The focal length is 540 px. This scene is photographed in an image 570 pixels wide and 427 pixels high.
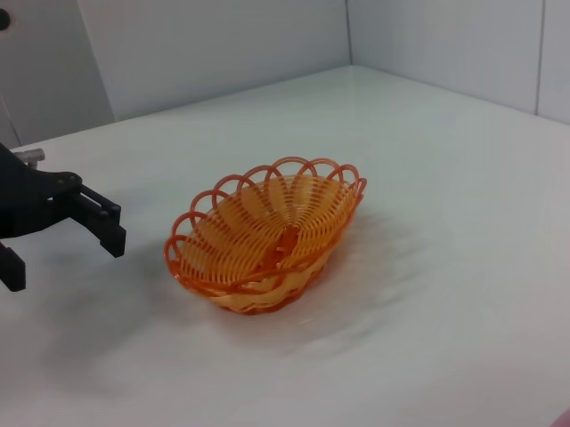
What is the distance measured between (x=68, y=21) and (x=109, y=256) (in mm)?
469

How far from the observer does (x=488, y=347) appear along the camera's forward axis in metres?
0.29

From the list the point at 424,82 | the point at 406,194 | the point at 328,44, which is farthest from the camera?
the point at 328,44

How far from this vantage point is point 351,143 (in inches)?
23.06

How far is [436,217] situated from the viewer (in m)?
0.42

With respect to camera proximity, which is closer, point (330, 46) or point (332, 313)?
point (332, 313)

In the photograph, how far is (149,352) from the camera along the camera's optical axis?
1.069 feet

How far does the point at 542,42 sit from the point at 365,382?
42.5cm

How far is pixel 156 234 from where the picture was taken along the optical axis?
46.1cm

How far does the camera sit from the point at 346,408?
26.6 centimetres

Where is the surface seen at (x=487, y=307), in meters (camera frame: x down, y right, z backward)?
(0.054, 0.115, -0.318)

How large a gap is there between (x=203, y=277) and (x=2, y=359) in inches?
5.24

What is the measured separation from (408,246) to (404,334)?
0.09 m

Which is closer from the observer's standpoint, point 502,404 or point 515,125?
point 502,404

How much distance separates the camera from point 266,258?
37.8cm

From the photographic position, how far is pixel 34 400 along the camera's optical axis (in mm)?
303

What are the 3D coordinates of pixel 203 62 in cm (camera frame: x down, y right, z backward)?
(-23.0, -13.2, -81.8)

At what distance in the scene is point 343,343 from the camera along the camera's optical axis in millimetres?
308

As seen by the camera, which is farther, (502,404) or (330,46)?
(330,46)

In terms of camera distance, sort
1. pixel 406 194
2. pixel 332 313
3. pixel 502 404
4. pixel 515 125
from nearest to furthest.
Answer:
pixel 502 404, pixel 332 313, pixel 406 194, pixel 515 125

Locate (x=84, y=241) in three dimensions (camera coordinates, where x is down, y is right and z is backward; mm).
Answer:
(23, -179, -469)

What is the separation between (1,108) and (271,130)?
50.6 cm

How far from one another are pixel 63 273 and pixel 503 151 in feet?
1.31
